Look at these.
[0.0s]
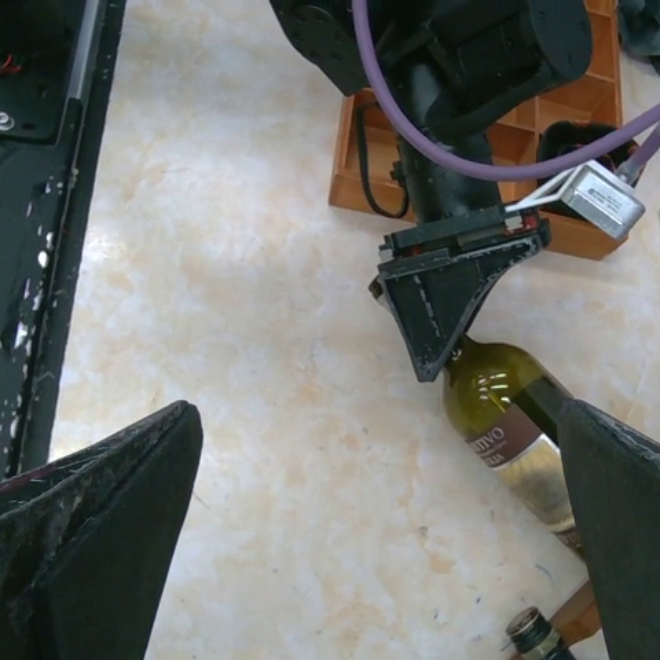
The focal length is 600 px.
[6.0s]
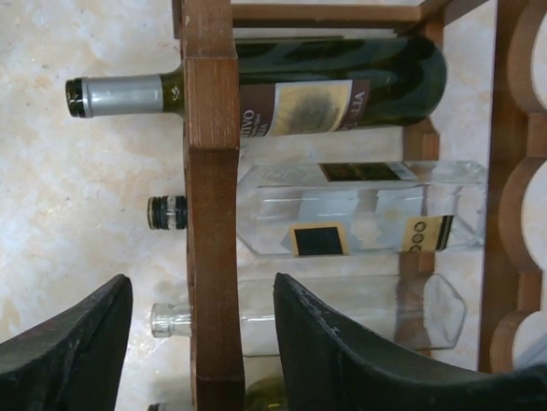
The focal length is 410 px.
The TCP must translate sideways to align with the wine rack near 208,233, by 0.2cm right.
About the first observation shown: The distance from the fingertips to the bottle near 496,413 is 24.1cm.
